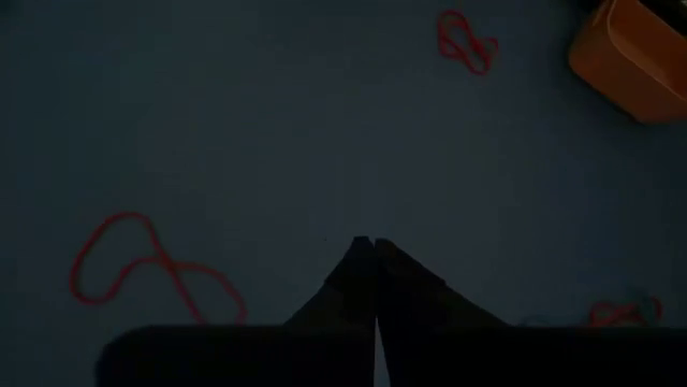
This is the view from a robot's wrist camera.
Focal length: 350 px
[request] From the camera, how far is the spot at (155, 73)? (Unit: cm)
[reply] 27.9 cm
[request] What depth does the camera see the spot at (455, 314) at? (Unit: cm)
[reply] 6.2 cm
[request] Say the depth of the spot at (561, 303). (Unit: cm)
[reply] 32.7 cm
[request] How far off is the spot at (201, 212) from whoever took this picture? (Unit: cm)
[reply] 26.5 cm
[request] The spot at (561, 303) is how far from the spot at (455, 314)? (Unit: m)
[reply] 0.333 m
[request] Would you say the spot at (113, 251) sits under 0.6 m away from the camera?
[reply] yes
